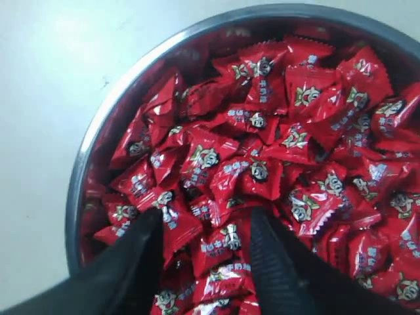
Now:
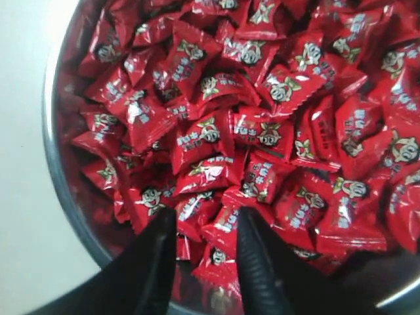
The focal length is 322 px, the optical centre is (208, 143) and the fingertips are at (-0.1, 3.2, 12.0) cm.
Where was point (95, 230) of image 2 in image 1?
out of view
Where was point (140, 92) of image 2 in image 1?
[169, 196]
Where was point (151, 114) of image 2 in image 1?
[179, 221]
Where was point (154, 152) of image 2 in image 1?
[175, 254]
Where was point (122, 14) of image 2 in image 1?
[157, 116]
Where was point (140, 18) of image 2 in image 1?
[174, 122]
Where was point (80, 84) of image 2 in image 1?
[106, 174]
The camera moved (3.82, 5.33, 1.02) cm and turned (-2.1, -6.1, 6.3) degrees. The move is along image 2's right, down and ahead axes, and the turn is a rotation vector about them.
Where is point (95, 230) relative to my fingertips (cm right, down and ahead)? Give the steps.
Same point in image 1: out of view, so can't triangulate
Depth by eye ≈ 17.8 cm
Right of the camera = (x − centre x) × depth / focal length = (95 − 208) × 17.8 / 322 = -6.2 cm
Down from the camera = (y − centre y) × depth / focal length = (230 − 143) × 17.8 / 322 = 4.8 cm
From the fingertips = (right, down, depth) − fingertips = (-6.2, 4.8, 17.8) − (-0.1, 3.2, 12.0) = (-6.1, 1.6, 5.8) cm
Between the fingers? no
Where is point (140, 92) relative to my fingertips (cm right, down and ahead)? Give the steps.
Same point in image 1: (169, 196)
Lens distortion: small
Corrected for the turn = (169, 196) rotated by (2.1, 6.1, -6.3) degrees = (209, 186)
Parallax in y = 186 − 92 = 94 px
Pixels from centre = 186 − 143 = 43 px
Depth = (focal length × move down − pixels from centre × move ahead) / parallax = (322 × 5.33 − 43 × 1.02) / 94 = (1716.26 − 43.86) / 94 = 1672.4 / 94 = 17.8 cm
Right of the camera = (x − centre x) × depth / focal length = (140 − 208) × 17.8 / 322 = -3.8 cm
Down from the camera = (y − centre y) × depth / focal length = (92 − 143) × 17.8 / 322 = -2.8 cm
From the fingertips = (right, down, depth) − fingertips = (-3.8, -2.8, 17.8) − (-0.1, 3.2, 12.0) = (-3.7, -6.0, 5.8) cm
Between the fingers? no
